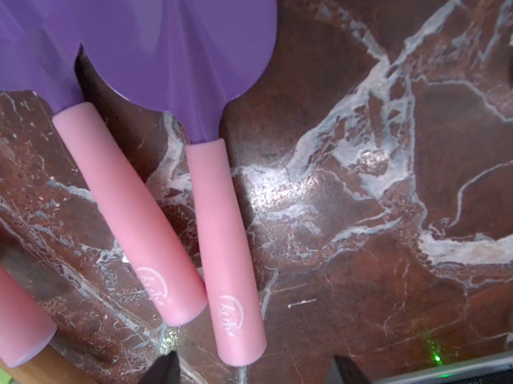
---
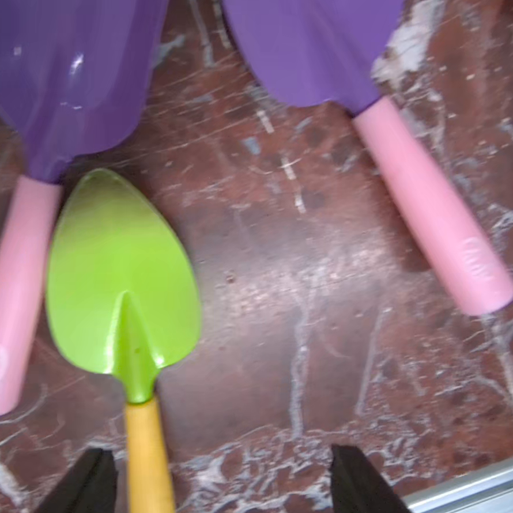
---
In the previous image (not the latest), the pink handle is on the left.
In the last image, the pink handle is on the right.
